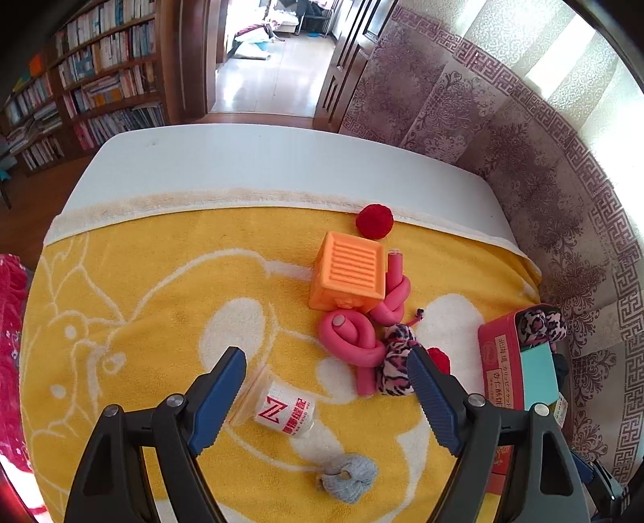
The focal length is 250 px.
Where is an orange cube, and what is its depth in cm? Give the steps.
Position in the image: (348, 274)
Edges: (345, 308), (356, 236)
Size in pixels = sqrt((356 - 345)^2 + (308 - 236)^2) = 73 px
Actual size: about 6.3 cm
Distance from the camera = focal length * actual size / size in pixels = 250 * 6.3 / 73 = 21.6 cm
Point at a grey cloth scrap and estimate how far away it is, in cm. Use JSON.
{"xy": [350, 477], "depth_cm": 14.0}
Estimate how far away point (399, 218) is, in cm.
29.4
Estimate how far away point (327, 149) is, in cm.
33.4
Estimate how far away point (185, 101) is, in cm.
102.3
